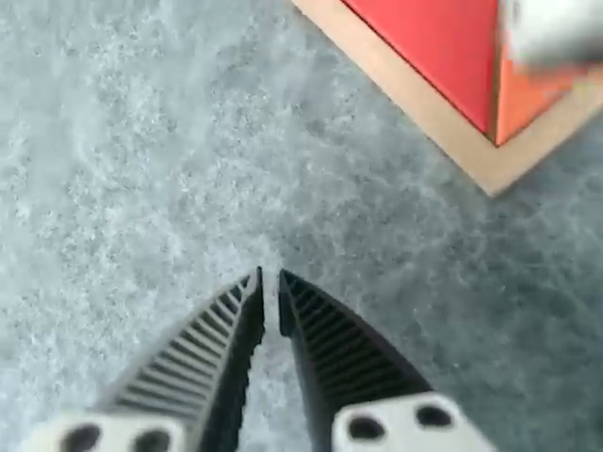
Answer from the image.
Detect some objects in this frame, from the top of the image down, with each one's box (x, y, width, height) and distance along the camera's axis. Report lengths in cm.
- red puzzle piece: [344, 0, 153, 133]; 11.1 cm
- white plastic part: [333, 393, 164, 59]; 7.2 cm

